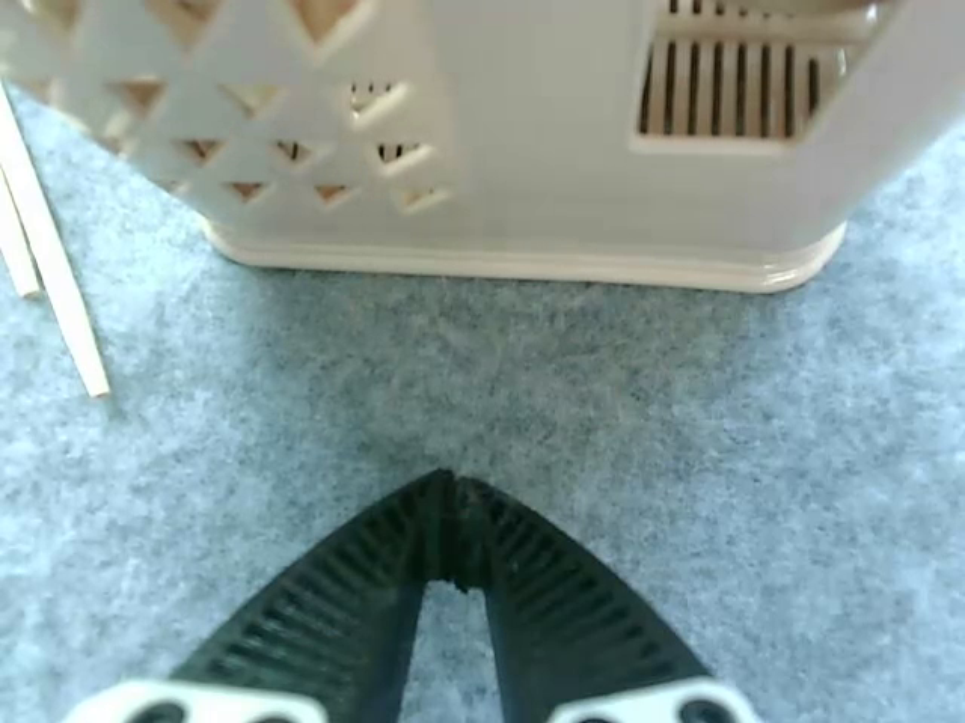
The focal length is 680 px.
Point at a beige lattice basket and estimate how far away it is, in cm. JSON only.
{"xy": [528, 167], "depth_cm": 10.4}
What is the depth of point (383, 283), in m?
0.153
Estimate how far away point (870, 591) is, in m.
0.132
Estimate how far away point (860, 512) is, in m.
0.135
